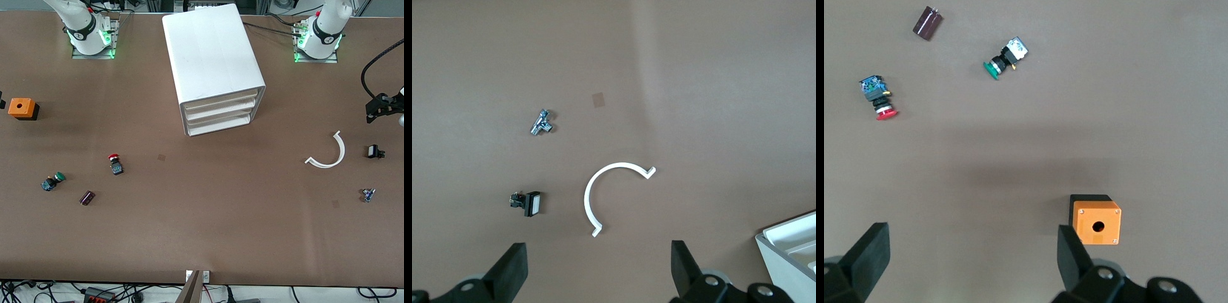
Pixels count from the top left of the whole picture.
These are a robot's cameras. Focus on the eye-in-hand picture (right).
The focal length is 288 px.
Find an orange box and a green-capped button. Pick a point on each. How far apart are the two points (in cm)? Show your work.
Orange box: at (1096, 219), depth ≈ 51.4 cm
Green-capped button: at (1002, 60), depth ≈ 50.6 cm
Offset across the image ≈ 33.1 cm
Depth offset = 51.4 - 50.6 = 0.8 cm
Total distance = sqrt(offset across the image^2 + depth offset^2) = sqrt(33.1^2 + 0.8^2) = 33.1 cm
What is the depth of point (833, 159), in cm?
57.0
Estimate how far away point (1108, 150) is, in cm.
55.2
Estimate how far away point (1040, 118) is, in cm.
54.4
